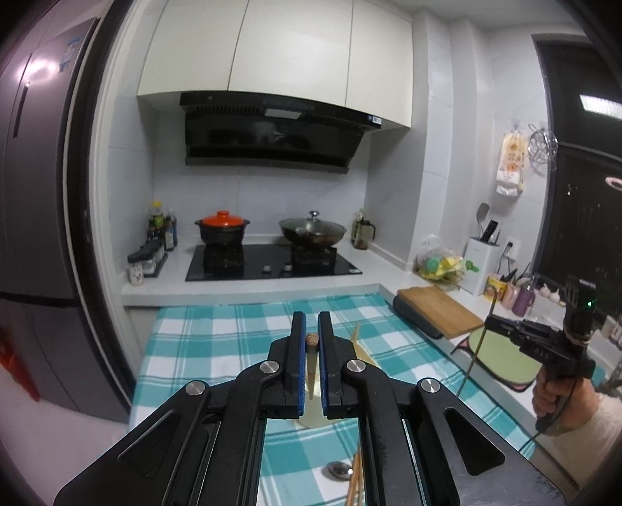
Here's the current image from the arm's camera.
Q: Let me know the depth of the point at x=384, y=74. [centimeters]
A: About 86.3 cm.
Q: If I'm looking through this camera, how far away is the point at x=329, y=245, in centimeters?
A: Looks like 110.5 cm.
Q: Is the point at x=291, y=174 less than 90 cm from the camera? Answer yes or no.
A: no
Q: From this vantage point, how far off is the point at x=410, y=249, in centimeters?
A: Looks like 110.5 cm.
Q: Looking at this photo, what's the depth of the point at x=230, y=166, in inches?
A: I'd estimate 45.7 in.
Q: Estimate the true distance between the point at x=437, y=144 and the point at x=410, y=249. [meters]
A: Somewhere around 0.546 m.
